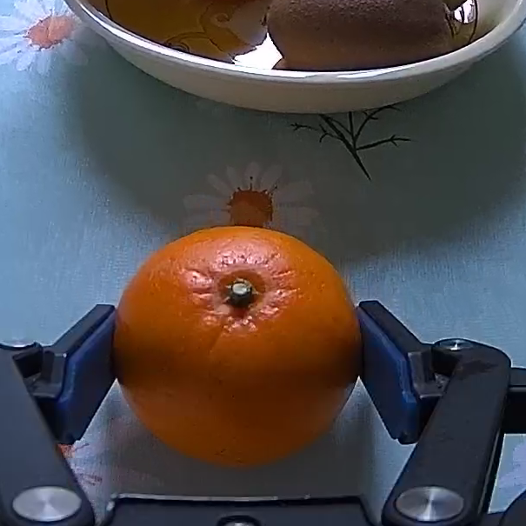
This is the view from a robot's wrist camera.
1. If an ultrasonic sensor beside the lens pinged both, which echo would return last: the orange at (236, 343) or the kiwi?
The kiwi.
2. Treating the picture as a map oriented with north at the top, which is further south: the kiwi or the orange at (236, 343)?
The orange.
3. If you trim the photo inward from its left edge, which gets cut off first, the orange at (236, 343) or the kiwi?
The orange.
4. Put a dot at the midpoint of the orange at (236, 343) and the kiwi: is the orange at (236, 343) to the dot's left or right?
Left.
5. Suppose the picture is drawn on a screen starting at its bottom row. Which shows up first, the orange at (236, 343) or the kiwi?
The orange.
